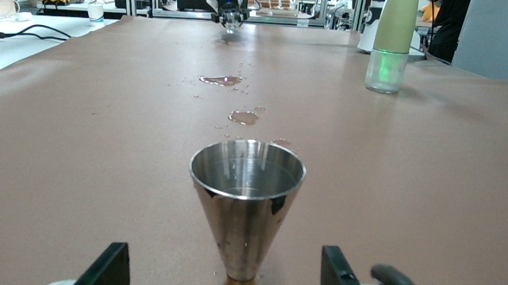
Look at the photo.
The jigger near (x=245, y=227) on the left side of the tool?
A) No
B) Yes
A
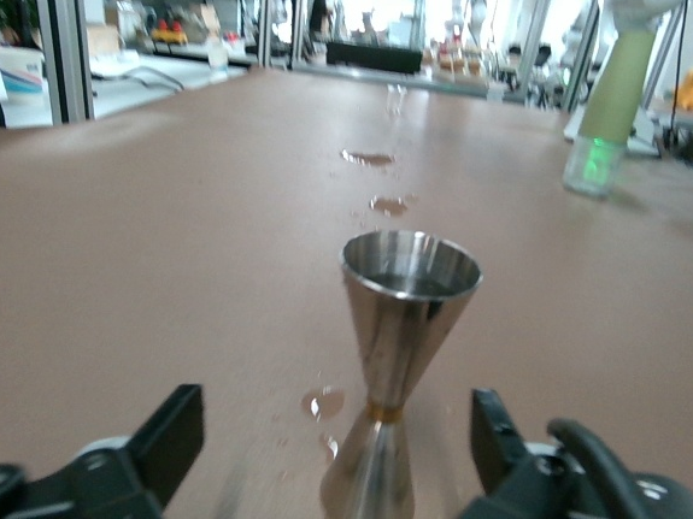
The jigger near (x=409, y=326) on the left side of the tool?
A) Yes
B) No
B
